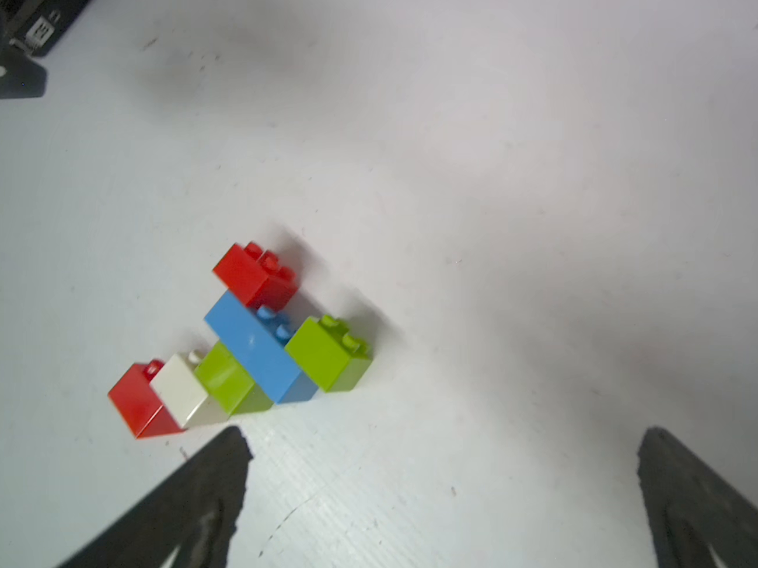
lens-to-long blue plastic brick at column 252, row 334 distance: 20 cm
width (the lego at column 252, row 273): 4 cm
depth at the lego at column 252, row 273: 21 cm
